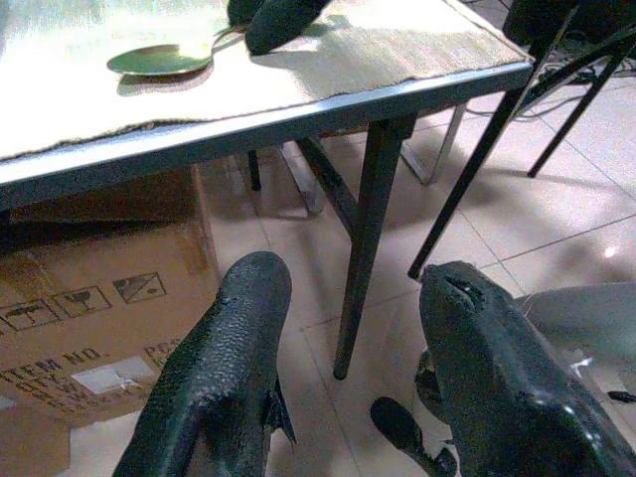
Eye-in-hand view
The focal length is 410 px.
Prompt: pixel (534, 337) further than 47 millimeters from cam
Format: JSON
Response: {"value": true}

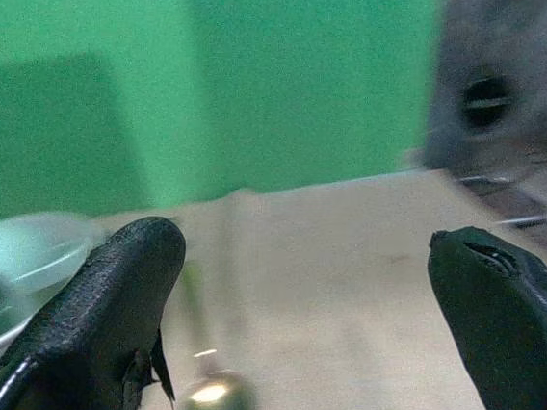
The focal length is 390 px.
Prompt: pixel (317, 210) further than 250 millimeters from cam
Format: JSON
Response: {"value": true}

